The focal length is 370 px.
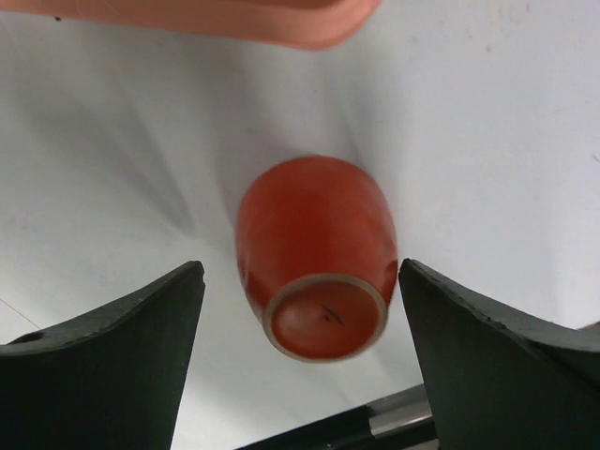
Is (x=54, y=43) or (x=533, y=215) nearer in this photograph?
(x=54, y=43)

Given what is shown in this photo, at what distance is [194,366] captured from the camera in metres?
0.20

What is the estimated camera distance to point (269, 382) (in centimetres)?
21.4

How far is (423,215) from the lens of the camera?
0.518 ft

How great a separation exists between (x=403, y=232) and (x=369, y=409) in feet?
0.43

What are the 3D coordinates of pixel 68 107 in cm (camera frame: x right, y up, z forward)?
(-8.4, 4.3, 12.9)

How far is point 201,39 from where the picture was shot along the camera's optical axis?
12.0 cm

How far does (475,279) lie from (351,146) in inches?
3.73

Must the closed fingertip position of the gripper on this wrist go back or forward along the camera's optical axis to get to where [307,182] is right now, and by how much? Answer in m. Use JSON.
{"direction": "back", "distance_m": 0.024}

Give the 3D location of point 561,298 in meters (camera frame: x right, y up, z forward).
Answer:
(0.133, -0.037, 0.188)

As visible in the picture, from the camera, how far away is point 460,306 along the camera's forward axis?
9.6 centimetres

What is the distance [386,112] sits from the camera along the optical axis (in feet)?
0.44

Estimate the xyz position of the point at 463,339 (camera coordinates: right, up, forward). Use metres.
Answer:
(0.041, -0.029, 0.094)

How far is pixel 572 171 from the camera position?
0.491 ft

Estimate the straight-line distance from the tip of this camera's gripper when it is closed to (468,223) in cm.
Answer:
7.7

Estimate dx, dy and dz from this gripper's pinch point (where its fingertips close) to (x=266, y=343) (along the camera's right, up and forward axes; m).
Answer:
(-0.019, -0.046, 0.048)

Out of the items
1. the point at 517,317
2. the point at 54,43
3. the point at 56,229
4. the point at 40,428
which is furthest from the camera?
the point at 56,229

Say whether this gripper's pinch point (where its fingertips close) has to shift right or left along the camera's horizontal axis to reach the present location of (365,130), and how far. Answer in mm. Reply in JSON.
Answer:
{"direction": "right", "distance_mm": 24}

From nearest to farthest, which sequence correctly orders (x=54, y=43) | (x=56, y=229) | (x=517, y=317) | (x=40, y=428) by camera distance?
(x=40, y=428) → (x=517, y=317) → (x=54, y=43) → (x=56, y=229)

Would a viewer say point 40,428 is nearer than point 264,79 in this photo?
Yes

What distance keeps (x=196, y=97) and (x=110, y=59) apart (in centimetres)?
3.0

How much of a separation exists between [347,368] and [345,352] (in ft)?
0.34

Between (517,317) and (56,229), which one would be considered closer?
(517,317)

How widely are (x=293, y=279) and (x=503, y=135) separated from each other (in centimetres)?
10.2

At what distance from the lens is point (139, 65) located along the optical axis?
123 millimetres

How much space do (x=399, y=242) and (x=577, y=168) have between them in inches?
3.06

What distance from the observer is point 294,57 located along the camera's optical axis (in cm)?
12.4
